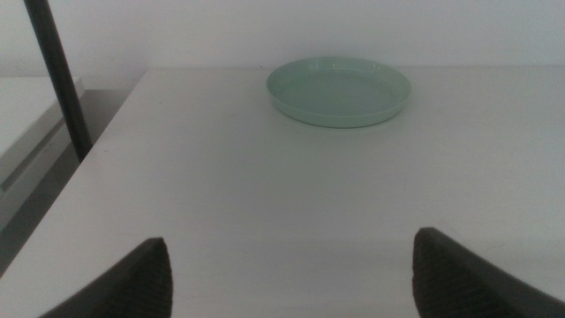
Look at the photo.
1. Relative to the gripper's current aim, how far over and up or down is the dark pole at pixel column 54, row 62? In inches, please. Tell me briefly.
Roughly 8.7 inches to the left and 0.6 inches up.
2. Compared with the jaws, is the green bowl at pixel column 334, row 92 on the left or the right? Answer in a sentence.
That's right.
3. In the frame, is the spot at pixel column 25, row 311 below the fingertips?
Yes.
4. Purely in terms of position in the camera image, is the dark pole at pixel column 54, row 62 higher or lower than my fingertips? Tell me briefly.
The dark pole at pixel column 54, row 62 is higher in the camera image.
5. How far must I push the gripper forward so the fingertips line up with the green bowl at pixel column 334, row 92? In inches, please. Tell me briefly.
About 17.3 inches.
